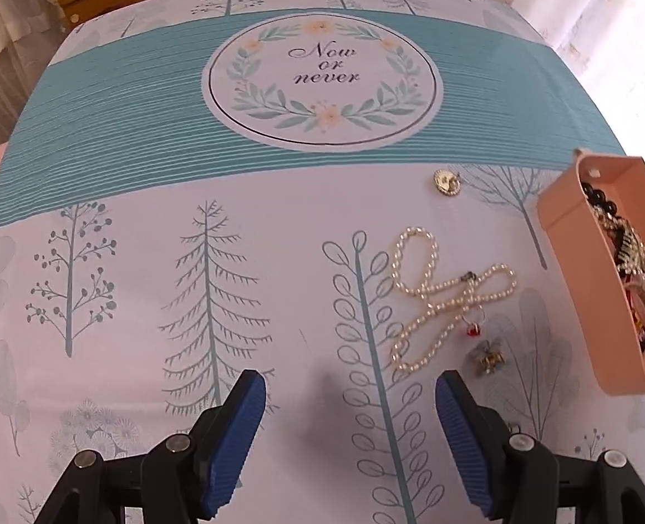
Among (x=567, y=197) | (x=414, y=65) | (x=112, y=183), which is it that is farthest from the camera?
(x=414, y=65)

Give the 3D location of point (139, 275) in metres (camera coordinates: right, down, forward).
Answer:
(-0.110, 0.007, 0.184)

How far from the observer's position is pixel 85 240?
0.19 m

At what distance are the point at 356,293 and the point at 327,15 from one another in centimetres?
30.0

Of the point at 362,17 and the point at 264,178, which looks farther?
the point at 362,17

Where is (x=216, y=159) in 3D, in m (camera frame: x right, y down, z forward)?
(-0.072, -0.070, 0.216)

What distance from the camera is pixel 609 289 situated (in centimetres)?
15.6

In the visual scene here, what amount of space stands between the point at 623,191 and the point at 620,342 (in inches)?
6.83

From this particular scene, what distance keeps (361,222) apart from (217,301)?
3.75 inches

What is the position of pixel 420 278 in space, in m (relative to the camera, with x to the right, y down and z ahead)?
(0.056, 0.009, 0.191)

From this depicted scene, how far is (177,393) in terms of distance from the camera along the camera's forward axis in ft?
0.53

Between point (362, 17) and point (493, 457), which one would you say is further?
point (362, 17)

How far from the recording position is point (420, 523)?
13.9cm

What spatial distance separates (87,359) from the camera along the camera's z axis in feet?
0.54

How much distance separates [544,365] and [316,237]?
0.540 feet

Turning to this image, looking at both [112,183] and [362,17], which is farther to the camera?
[362,17]

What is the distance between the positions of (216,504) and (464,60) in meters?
0.38

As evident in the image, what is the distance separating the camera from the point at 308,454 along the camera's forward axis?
6.05 inches

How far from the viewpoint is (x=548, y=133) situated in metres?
0.25

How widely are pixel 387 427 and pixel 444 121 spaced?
22.4cm

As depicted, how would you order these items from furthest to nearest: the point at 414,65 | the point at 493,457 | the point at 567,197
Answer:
1. the point at 414,65
2. the point at 567,197
3. the point at 493,457

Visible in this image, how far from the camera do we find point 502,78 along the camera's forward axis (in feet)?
0.91

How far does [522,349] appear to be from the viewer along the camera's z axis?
7.00 inches
